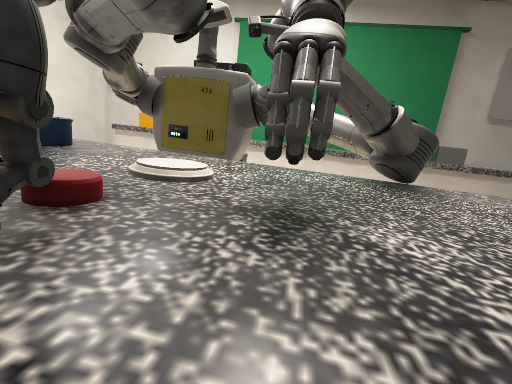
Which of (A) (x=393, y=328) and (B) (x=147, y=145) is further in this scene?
(B) (x=147, y=145)

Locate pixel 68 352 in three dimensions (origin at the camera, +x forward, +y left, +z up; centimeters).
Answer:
(7.2, 5.3, -4.6)

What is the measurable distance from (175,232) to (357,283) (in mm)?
110

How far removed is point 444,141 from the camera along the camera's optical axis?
149.19 inches

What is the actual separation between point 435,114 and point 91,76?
18.017 feet

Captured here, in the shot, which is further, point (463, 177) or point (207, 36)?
point (463, 177)

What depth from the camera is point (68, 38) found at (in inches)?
16.36

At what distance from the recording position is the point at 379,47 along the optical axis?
11.836ft

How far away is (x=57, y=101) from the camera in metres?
3.759

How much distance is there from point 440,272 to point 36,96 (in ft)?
0.795

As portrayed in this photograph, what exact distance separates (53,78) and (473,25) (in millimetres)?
5966

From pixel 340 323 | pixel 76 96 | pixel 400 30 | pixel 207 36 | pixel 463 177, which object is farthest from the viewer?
pixel 76 96

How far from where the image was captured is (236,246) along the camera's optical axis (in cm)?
15.1

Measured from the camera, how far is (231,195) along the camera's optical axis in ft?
0.894

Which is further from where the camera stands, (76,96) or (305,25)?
(76,96)

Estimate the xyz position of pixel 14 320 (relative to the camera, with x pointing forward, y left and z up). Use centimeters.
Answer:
(8.0, 7.7, -4.1)

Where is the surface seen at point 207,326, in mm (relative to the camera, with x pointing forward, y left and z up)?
(87, 17, -47)

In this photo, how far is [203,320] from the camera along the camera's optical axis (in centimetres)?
8.9

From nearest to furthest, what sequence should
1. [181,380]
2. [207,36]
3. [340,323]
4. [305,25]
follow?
1. [181,380]
2. [340,323]
3. [305,25]
4. [207,36]

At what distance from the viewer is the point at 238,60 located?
400.0 centimetres

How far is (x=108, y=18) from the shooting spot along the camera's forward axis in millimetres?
293

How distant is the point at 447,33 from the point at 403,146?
4316 mm

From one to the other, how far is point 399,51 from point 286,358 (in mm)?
4530
